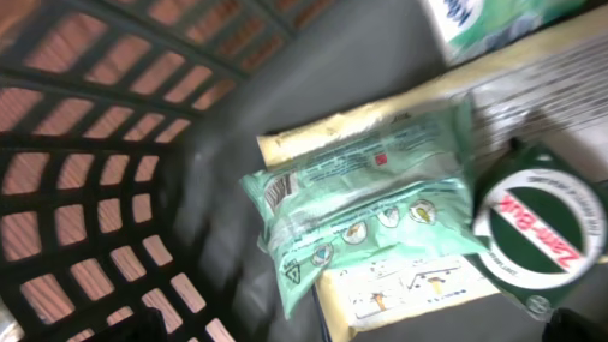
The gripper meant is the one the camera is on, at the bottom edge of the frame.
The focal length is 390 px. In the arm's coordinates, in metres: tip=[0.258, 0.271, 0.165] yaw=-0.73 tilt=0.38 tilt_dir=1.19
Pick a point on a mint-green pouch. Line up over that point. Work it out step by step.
Mint-green pouch: at (365, 203)
Going straight down, the gripper lands at: (374, 249)
Error right in the picture ~ -0.004 m
Error up in the picture ~ 0.022 m
Picture right, in the arm's axes = (cos(yaw), sin(yaw)) = (cos(-0.73), sin(-0.73)) = (0.745, -0.667)
Picture up, in the arm's axes = (-sin(yaw), cos(yaw)) = (0.667, 0.745)
Move = error right * picture right + error up * picture up = -0.004 * (0.745, -0.667) + 0.022 * (0.667, 0.745) = (0.012, 0.019) m
New position = tip + move = (0.258, 0.271) + (0.012, 0.019) = (0.270, 0.290) m
Length of the move = sqrt(0.012**2 + 0.019**2) = 0.022 m
Lined up to begin with (within 0.02 m)? 0.022 >= 0.02, so no
